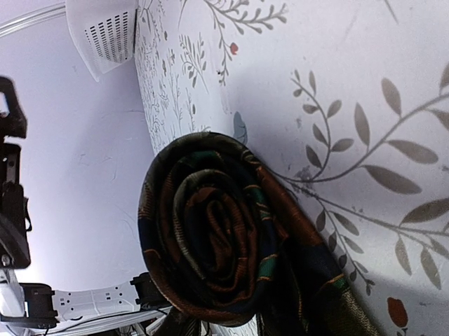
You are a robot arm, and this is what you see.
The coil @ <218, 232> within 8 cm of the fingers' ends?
Yes.
